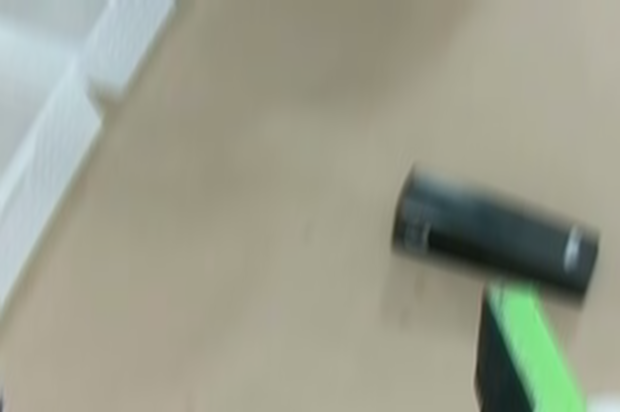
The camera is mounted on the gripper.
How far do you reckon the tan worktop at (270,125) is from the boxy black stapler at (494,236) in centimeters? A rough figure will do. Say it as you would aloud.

eighteen centimetres

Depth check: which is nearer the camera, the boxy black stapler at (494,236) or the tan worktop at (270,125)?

the boxy black stapler

